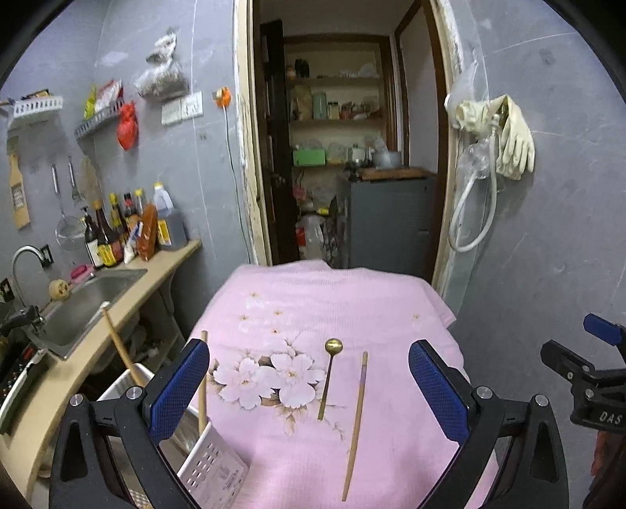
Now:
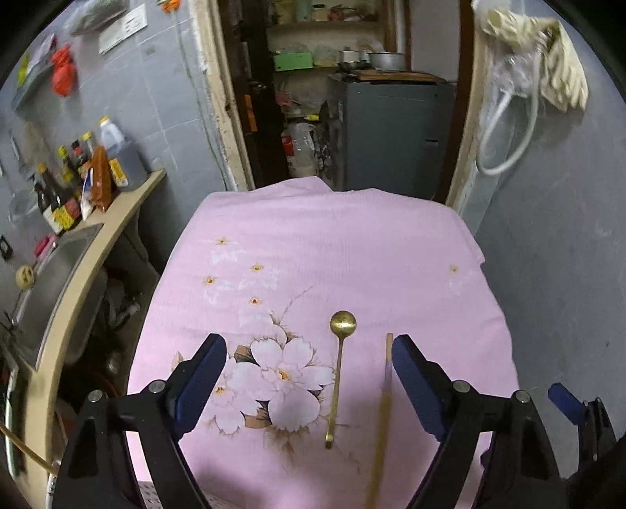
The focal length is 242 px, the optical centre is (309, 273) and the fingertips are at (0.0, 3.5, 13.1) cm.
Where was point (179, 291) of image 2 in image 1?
[220, 323]
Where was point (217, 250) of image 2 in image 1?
[250, 300]
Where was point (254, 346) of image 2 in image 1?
[272, 356]
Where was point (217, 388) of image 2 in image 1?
[243, 381]
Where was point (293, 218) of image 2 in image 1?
[304, 284]
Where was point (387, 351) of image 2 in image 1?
[364, 362]
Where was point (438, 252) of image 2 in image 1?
[406, 306]
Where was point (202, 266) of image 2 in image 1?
[238, 309]
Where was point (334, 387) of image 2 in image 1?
[325, 382]
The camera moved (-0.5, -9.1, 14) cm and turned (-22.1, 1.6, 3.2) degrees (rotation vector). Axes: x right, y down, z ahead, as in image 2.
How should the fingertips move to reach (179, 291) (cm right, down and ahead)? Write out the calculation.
Same point in image 1: (220, 323)
Lens distortion: noticeable, but triangulation still works here
Corrected for the turn = (220, 323) rotated by (22.1, -1.6, -3.2) degrees = (213, 234)
Disparity in y = 234 - 291 = -57 px
Pixels from centre = 234 - 273 = -39 px
Depth = (focal length * move down - pixels from centre * move ahead) / disparity = (242 * (-9.1) - (-39) * 14) / (-57) = (-2202.2 - (-546)) / (-57) = -1656.2 / (-57) = 29.1 cm
Right of the camera: about -17.4 cm
Down from the camera: about 2.4 cm
From the fingertips = (right, down, depth) - fingertips = (-17.4, 2.4, 29.1) - (0.0, 3.5, 13.1) = (-17.4, -1.1, 16.0) cm
If I closed now, would that point be between the fingertips? no
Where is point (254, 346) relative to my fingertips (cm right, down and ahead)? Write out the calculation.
Same point in image 1: (272, 356)
Lens distortion: small
Corrected for the turn = (272, 356) rotated by (22.1, -1.6, -3.2) degrees = (269, 262)
Disparity in y = 262 - 346 = -84 px
Pixels from centre = 262 - 273 = -11 px
Depth = (focal length * move down - pixels from centre * move ahead) / disparity = (242 * (-9.1) - (-11) * 14) / (-84) = (-2202.2 - (-154)) / (-84) = -2048.2 / (-84) = 24.4 cm
Right of the camera: about -5.9 cm
Down from the camera: about 7.8 cm
From the fingertips = (right, down, depth) - fingertips = (-5.9, 7.8, 24.4) - (0.0, 3.5, 13.1) = (-5.9, 4.3, 11.3) cm
If I closed now, would that point be between the fingertips? no
